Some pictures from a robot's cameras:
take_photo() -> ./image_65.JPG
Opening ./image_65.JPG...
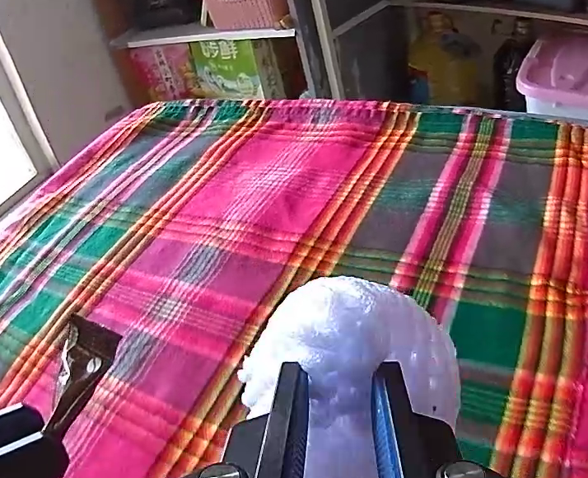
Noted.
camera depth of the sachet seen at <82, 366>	168 mm.
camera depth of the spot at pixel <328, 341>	117 mm.
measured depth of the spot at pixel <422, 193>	321 mm.
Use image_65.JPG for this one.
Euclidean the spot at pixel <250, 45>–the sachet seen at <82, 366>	1092 mm.
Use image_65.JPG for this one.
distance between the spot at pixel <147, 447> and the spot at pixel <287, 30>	921 mm.
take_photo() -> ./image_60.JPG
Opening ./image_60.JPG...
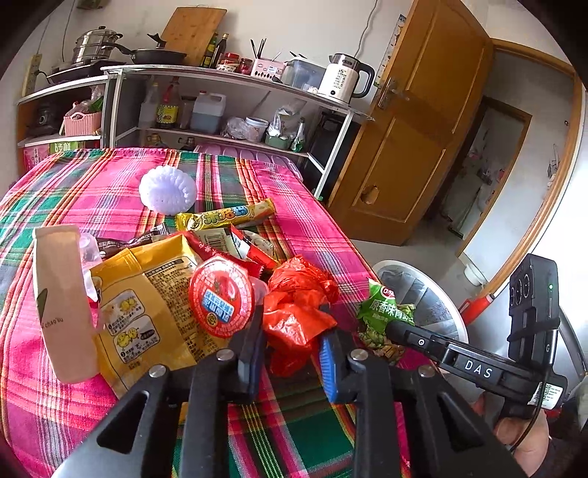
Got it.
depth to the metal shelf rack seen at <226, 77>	638 mm.
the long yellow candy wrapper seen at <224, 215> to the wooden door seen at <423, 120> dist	1276 mm.
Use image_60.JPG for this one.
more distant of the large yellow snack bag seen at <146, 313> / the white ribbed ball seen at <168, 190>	The white ribbed ball.
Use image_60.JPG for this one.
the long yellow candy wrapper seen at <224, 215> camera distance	231 mm.
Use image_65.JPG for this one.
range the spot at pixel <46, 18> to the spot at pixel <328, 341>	1396 mm.
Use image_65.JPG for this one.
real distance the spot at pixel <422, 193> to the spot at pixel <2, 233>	377 mm.
